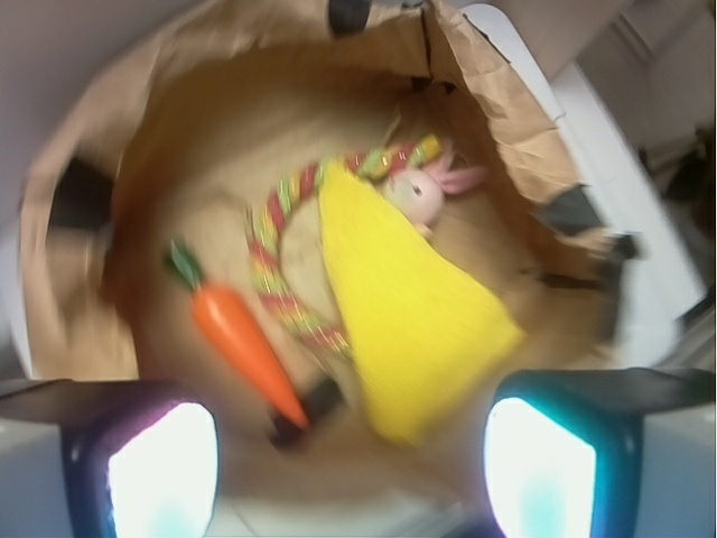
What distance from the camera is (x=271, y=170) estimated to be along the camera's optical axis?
0.249m

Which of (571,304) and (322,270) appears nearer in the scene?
(571,304)

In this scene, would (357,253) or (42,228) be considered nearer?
(42,228)

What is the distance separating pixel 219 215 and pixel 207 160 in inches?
1.43

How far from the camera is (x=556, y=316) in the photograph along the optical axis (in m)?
0.191

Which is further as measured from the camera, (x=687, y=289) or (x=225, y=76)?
(x=687, y=289)

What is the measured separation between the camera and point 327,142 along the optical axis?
0.252m

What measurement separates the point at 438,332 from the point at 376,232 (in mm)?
66

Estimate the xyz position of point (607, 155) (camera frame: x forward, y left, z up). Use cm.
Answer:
(27.0, -20.6, 9.2)

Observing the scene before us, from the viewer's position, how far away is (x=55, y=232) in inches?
5.53

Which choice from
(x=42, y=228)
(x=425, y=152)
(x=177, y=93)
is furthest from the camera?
(x=425, y=152)

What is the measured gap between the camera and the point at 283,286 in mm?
227

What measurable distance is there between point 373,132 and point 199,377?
197 millimetres

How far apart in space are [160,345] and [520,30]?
1.113 ft

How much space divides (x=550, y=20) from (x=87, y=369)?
1.087 ft

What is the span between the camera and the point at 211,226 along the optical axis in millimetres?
241

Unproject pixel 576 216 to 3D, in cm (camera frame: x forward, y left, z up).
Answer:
(14.7, -9.6, 2.4)

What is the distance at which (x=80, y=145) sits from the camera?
0.473ft

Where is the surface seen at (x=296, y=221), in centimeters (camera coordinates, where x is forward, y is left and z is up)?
(24.9, 3.0, 3.6)

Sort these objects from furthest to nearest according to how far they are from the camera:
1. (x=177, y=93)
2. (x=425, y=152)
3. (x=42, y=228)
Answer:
(x=425, y=152) > (x=177, y=93) > (x=42, y=228)

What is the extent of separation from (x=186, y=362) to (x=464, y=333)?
0.552 ft

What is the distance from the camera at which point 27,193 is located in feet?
0.455

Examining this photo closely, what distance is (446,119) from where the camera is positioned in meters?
0.242
